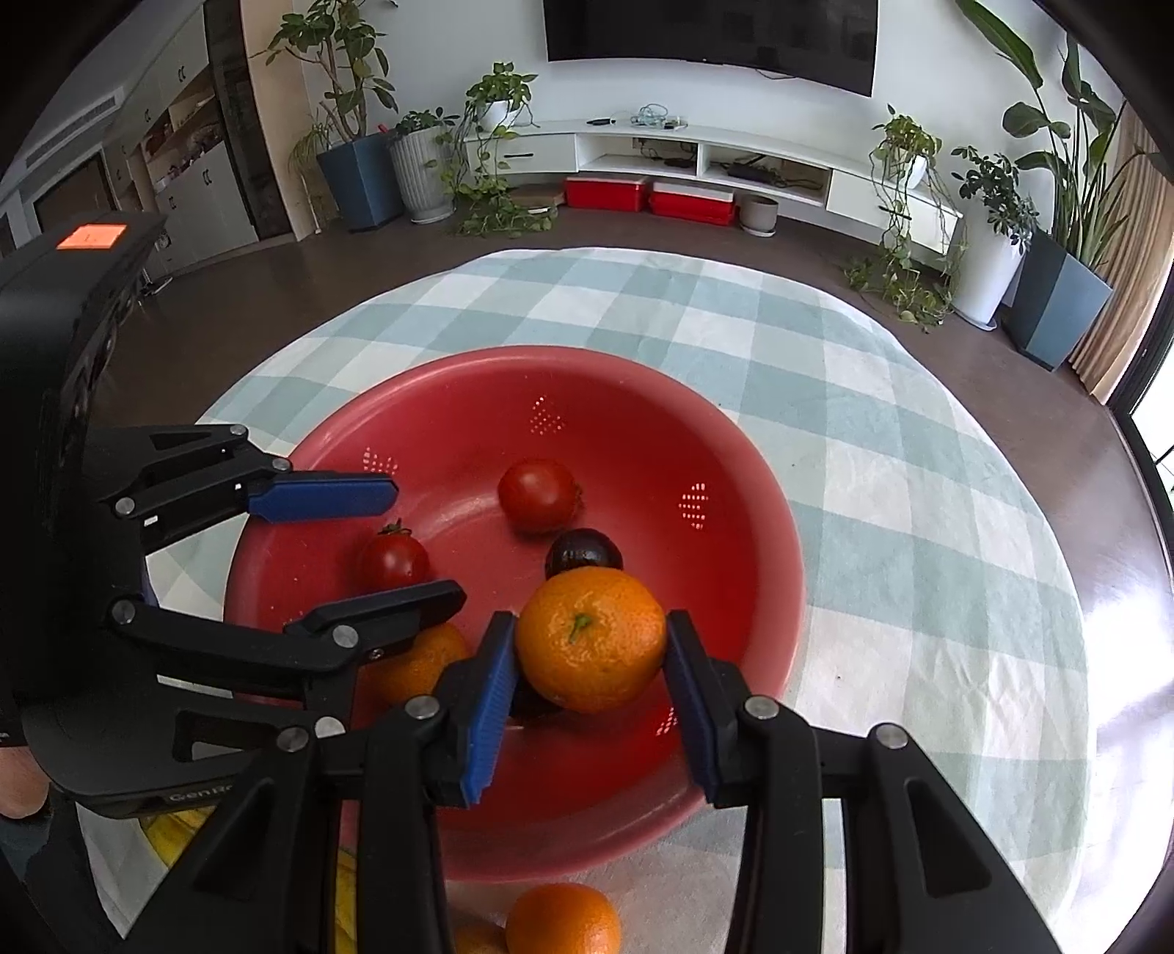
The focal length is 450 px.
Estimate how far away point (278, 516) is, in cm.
13.4
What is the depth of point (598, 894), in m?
0.101
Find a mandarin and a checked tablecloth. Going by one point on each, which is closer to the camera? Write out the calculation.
Mandarin: at (589, 640), depth ≈ 10.2 cm
Checked tablecloth: at (916, 514), depth ≈ 19.4 cm
Compare the depths: 10.2 < 19.4
Closer: mandarin
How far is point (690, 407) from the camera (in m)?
0.165
